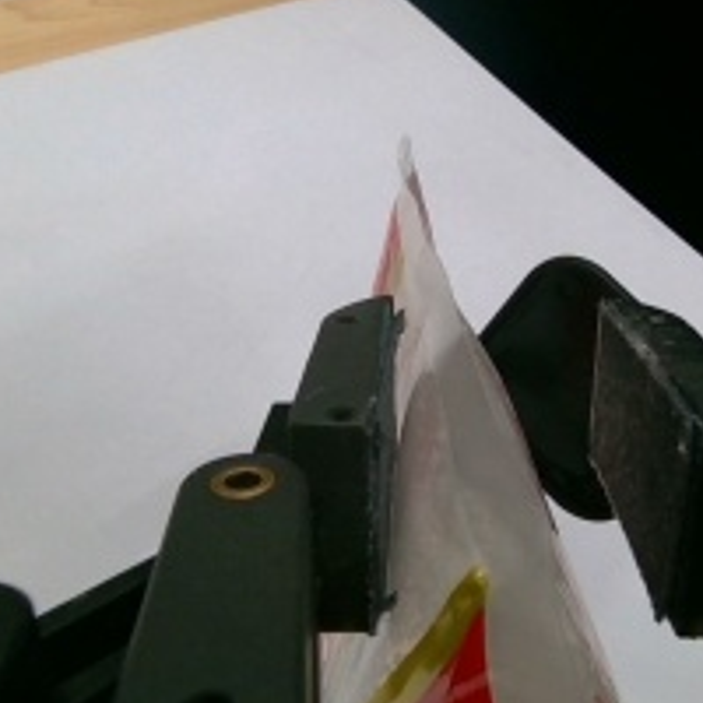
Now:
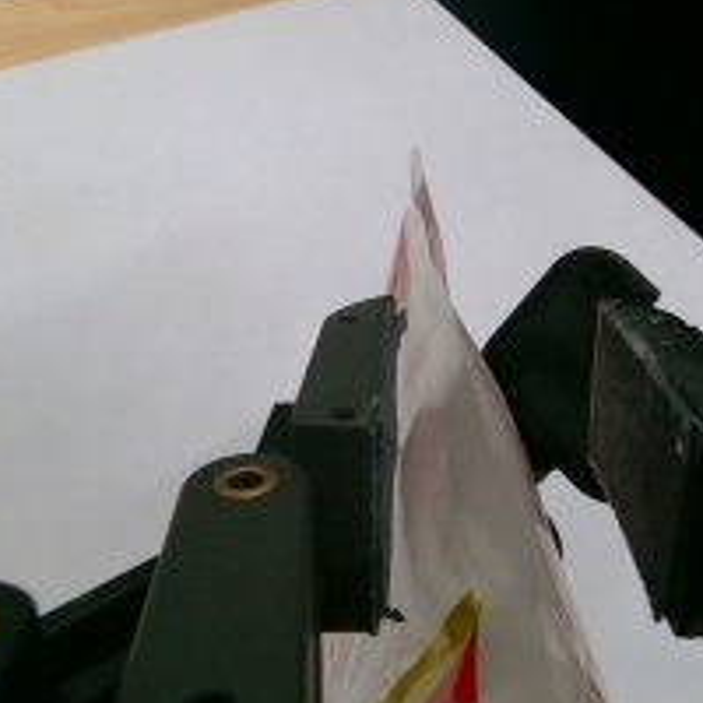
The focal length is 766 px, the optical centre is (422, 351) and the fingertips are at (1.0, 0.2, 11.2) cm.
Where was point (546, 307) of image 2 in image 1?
[522, 318]
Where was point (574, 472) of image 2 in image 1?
[554, 488]
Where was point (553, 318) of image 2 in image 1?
[529, 329]
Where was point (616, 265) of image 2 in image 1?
[594, 275]
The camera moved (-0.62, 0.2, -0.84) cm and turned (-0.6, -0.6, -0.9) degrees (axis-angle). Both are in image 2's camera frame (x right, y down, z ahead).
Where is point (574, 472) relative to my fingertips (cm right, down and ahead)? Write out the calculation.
In image 1: (554, 488)
Lens distortion: small
Without the rotation = (554, 488) rotated by (0.6, 0.6, 0.9) degrees = (560, 482)
Shift in x = 560 - 574 = -14 px
Pixels from centre = 560 - 422 = 138 px
Depth = (focal length * move right - pixels from centre * move ahead) / shift = (766 * (-0.62) - 138 * (-0.84)) / (-14) = (-474.92 - (-115.92)) / (-14) = -359 / (-14) = 25.6 cm
Right of the camera = (x - centre x) * depth / focal length = (574 - 422) * 25.6 / 766 = 5.1 cm
Down from the camera = (y - centre y) * depth / focal length = (472 - 351) * 25.6 / 766 = 4.0 cm
From the fingertips = (right, down, depth) - fingertips = (5.1, 4.0, 25.6) - (1.0, 0.2, 11.2) = (4.1, 3.8, 14.4) cm
If I closed now, would that point be between the fingertips? no
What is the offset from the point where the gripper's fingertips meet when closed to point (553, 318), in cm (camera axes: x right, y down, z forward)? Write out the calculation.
In image 1: (529, 329)
Lens distortion: small, but the shift is too small to rely on once the turn is undone
Depth: about 24.5 cm
Right of the camera = (x - centre x) * depth / focal length = (553 - 422) * 24.5 / 766 = 4.2 cm
Down from the camera = (y - centre y) * depth / focal length = (318 - 351) * 24.5 / 766 = -1.1 cm
From the fingertips = (right, down, depth) - fingertips = (4.2, -1.1, 24.5) - (1.0, 0.2, 11.2) = (3.2, -1.3, 13.3) cm
If I closed now, would that point be between the fingertips? no
